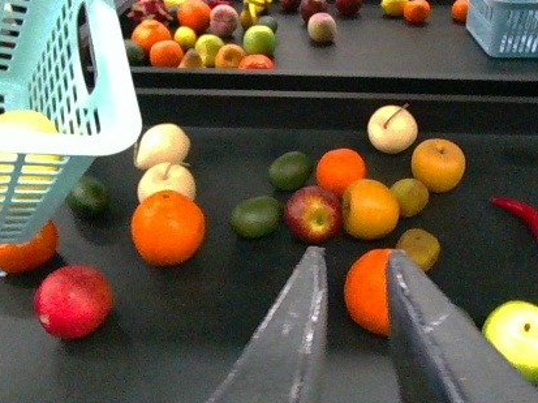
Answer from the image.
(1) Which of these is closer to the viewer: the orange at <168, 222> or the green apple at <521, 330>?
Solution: Going with the green apple.
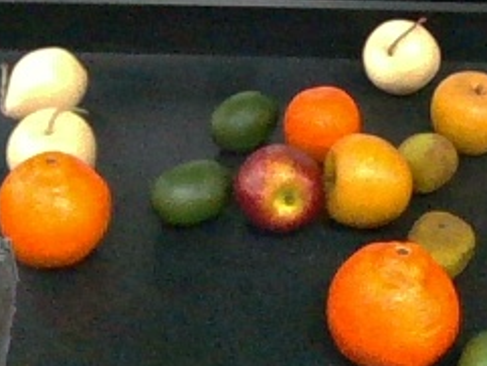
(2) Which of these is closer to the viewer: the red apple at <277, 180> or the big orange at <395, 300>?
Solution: Going with the big orange.
